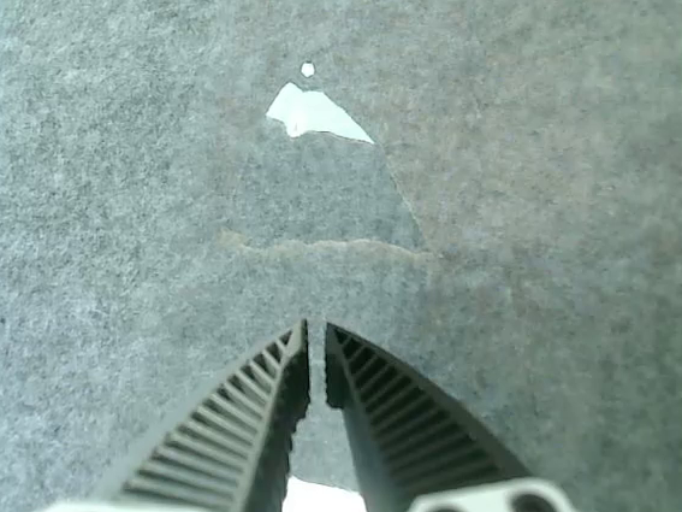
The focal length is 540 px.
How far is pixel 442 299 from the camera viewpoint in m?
0.17

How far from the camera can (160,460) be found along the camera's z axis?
3.53 inches

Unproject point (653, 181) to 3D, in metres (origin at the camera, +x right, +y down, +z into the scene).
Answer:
(0.090, -0.021, 0.155)

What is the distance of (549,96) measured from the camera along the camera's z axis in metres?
0.17

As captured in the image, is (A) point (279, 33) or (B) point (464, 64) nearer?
(B) point (464, 64)

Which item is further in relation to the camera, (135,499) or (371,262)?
(371,262)

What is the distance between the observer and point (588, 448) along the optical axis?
0.476ft

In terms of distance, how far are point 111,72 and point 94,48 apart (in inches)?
0.65

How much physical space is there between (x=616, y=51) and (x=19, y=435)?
23.8 cm

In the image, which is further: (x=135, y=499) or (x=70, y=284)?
(x=70, y=284)

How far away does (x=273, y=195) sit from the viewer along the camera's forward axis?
0.19m

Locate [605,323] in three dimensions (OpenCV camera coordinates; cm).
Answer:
(7.3, 1.9, 15.0)

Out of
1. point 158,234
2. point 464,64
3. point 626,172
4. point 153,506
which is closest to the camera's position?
point 153,506

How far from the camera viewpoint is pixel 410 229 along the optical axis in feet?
0.57

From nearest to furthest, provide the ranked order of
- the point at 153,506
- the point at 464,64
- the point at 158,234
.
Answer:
1. the point at 153,506
2. the point at 464,64
3. the point at 158,234

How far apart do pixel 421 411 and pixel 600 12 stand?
143mm

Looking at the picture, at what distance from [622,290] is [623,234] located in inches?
0.64

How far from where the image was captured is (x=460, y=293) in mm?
164

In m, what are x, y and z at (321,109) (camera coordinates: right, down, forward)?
(-0.007, -0.052, 0.192)

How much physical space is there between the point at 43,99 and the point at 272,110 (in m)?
0.11

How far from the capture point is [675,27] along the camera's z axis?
0.532ft

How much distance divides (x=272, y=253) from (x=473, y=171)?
0.07m

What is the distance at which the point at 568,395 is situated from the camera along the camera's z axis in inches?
5.87
